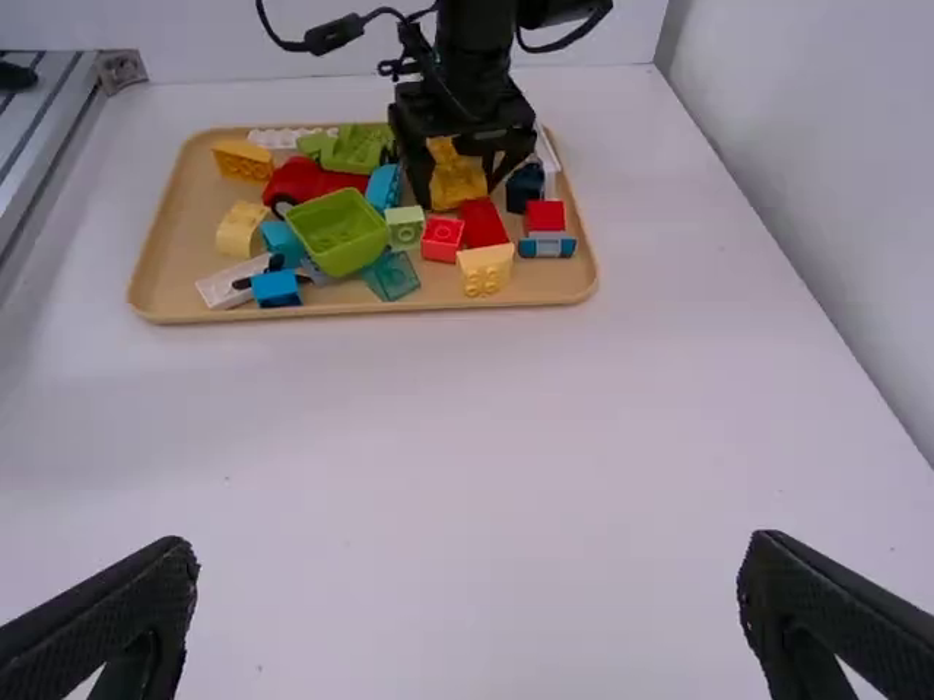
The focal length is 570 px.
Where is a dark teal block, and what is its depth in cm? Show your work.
Location: (390, 279)
Edges: (373, 293), (410, 262)
Apparent size = √((410 - 373)² + (293 - 262)²) = 48 px
Physical size ≈ 4.0 cm
Distance from the camera = focal length × physical size / apparent size = 570 × 4.0 / 48 = 47.5 cm
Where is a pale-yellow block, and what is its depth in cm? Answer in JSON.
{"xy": [485, 269], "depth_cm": 45.0}
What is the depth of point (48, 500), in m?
0.35
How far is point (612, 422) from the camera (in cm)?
40.1
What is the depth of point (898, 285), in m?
0.43
